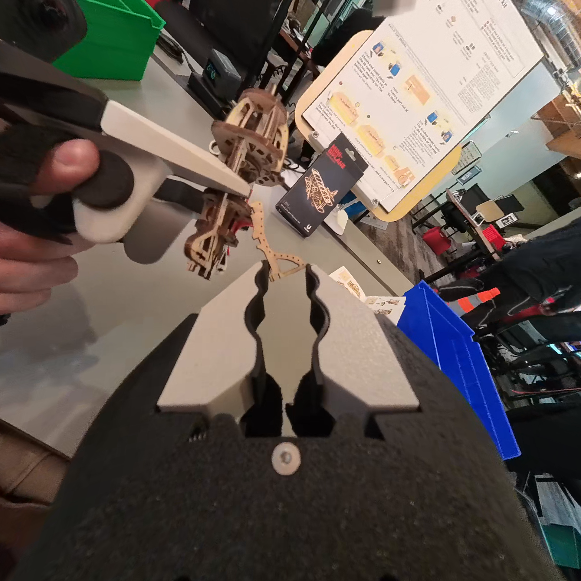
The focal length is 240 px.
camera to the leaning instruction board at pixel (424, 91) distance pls 20.2 inches
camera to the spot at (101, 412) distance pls 2.4 inches
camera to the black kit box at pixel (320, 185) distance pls 19.9 inches
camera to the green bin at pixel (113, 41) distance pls 14.1 inches
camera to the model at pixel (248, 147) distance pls 5.3 inches
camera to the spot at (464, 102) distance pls 20.4 inches
